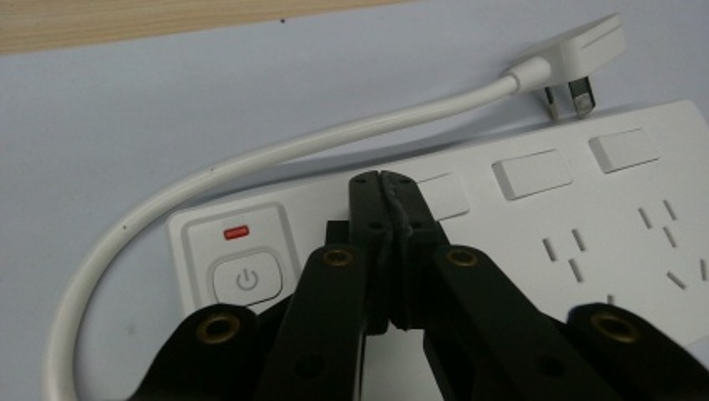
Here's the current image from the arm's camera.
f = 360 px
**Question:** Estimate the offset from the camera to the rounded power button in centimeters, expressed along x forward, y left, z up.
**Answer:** (9.8, 2.9, -2.1)

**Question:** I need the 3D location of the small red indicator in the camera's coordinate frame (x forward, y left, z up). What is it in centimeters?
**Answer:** (10.2, 3.3, -0.9)

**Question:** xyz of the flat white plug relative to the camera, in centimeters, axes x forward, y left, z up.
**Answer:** (13.9, -8.7, 5.8)

